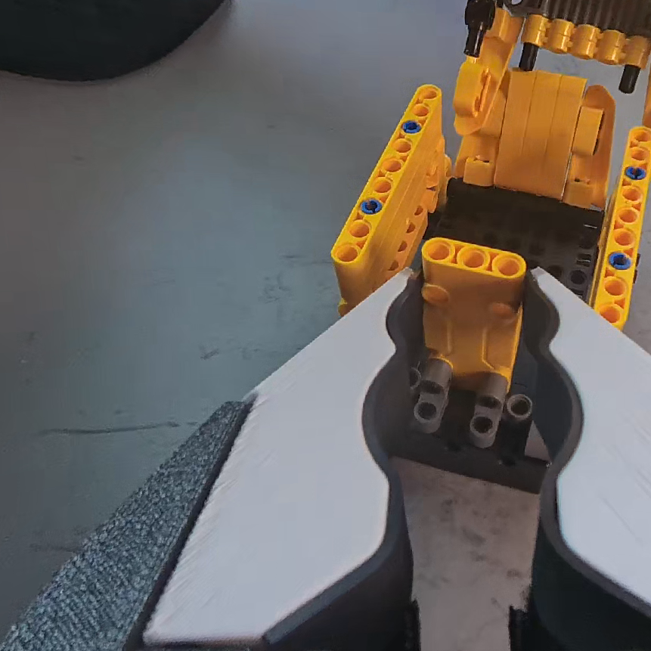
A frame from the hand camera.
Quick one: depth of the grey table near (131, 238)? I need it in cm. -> 26.7
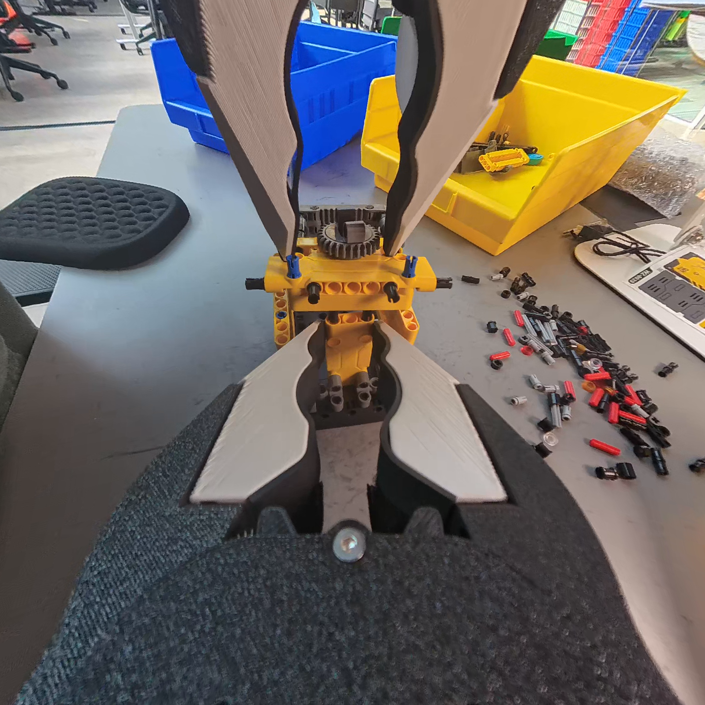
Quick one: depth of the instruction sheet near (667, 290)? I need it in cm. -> 27.2
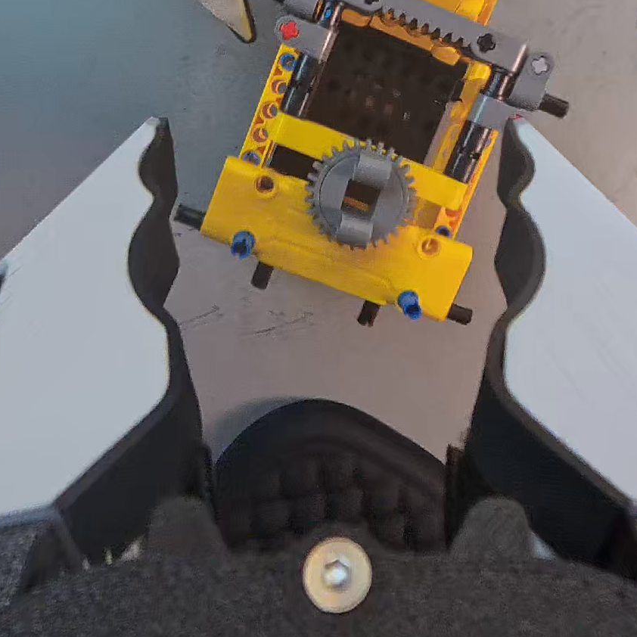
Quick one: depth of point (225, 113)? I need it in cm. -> 24.7
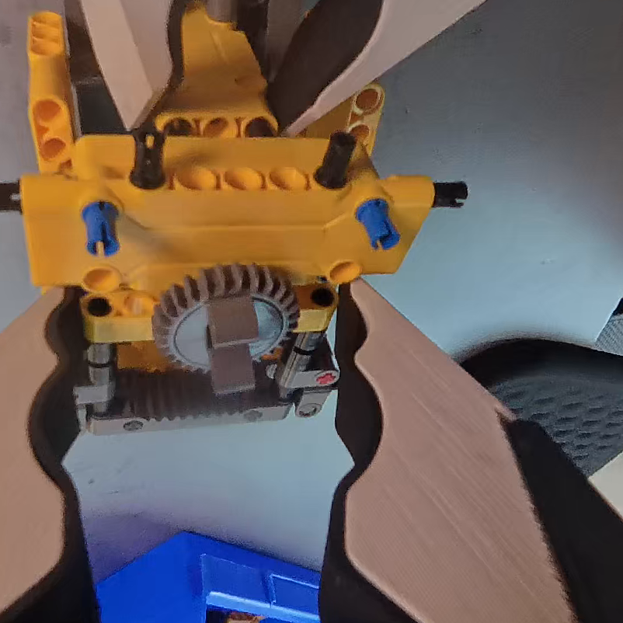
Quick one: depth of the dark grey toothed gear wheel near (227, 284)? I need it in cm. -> 11.3
